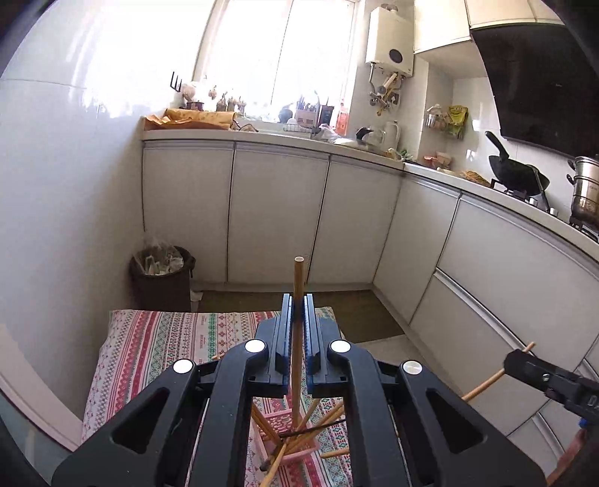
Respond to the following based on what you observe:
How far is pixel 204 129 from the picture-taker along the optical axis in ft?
2.495

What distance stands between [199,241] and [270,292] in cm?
44.5

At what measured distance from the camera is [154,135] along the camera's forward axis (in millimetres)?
698

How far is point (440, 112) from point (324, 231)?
1.069m

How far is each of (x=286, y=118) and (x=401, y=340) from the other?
1433 millimetres

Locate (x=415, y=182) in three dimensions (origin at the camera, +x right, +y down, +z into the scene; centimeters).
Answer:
(54.2, -29.2, 95.4)

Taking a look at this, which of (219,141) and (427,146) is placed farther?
(427,146)

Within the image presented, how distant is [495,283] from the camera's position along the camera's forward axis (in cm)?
54.5

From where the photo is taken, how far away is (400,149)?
140.3 cm

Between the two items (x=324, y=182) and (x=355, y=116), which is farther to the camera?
(x=355, y=116)

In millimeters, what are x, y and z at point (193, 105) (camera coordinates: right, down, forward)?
(-651, -856, 1116)

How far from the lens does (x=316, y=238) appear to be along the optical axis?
1.081 m

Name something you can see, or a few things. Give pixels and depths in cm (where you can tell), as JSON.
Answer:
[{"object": "pink basket", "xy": [279, 427]}, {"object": "patterned cloth", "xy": [156, 337], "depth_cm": 42.7}]

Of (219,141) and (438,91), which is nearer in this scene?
(219,141)

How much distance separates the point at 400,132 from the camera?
1.378 m

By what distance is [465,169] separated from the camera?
114.4 centimetres

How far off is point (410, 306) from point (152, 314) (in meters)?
1.023

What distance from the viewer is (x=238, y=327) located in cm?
52.4
